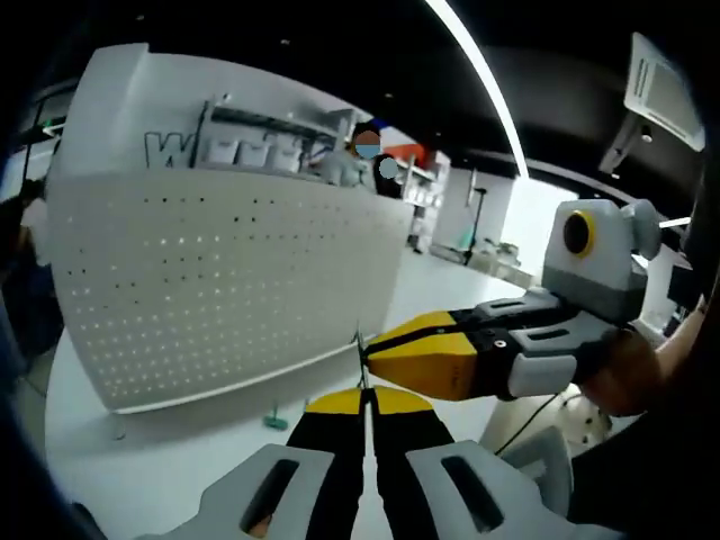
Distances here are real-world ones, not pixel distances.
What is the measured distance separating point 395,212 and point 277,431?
19.73 inches

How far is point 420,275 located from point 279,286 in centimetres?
109.4

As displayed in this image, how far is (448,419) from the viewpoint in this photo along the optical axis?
39.3cm

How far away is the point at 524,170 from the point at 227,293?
5433mm

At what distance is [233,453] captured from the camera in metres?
0.239

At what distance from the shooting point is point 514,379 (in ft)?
0.257

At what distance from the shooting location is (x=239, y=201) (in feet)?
0.910

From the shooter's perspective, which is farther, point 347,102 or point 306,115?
point 347,102

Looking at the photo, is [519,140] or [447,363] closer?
[447,363]

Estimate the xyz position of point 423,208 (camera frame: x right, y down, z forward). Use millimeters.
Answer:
(1184, -1300, 4500)

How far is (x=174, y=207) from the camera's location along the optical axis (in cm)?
21.4

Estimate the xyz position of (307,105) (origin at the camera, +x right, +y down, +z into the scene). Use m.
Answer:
(-0.723, -2.191, 2.469)

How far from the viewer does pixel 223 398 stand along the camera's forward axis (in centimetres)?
33.1

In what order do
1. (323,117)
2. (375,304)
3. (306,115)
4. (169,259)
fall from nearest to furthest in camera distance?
(169,259) < (375,304) < (306,115) < (323,117)

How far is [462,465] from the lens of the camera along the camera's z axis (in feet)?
0.143

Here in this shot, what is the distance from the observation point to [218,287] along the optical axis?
0.296 m

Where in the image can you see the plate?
(225, 281)

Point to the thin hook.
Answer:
(362, 359)

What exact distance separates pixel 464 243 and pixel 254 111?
2377 mm
